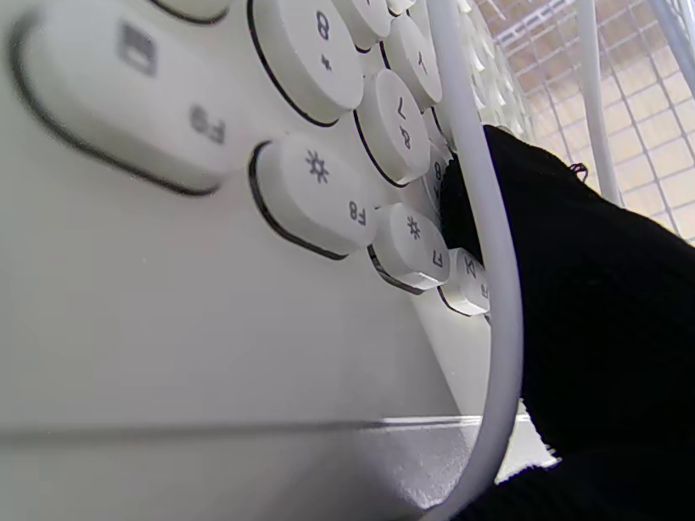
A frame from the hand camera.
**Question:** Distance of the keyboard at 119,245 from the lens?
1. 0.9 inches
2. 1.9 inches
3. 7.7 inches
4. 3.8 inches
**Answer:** 2. 1.9 inches

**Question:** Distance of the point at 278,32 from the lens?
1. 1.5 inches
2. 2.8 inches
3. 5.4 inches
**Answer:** 2. 2.8 inches

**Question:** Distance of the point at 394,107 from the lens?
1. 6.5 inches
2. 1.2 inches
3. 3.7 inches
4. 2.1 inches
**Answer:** 3. 3.7 inches

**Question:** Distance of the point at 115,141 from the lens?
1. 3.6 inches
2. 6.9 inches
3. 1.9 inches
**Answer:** 3. 1.9 inches

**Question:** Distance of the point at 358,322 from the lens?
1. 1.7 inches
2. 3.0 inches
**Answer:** 2. 3.0 inches

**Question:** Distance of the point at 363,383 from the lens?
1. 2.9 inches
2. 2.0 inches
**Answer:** 1. 2.9 inches

